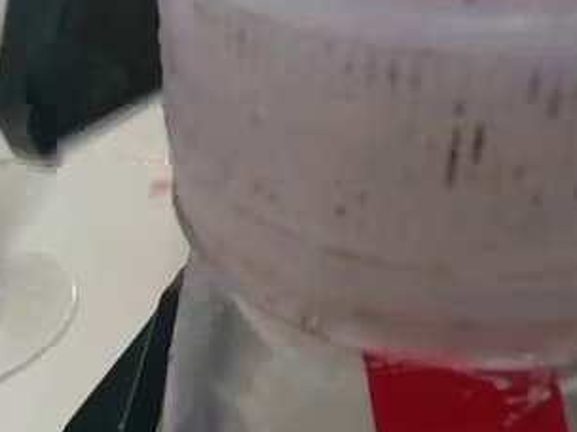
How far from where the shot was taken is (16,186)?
0.33m

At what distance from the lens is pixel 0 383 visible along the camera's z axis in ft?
0.81

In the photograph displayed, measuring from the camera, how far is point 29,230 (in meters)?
0.31

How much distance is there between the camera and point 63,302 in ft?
0.89

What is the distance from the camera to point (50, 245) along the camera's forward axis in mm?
299

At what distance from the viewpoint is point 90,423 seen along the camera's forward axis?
69 millimetres

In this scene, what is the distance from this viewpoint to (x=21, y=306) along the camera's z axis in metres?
0.27

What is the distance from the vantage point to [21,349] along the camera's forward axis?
10.03 inches
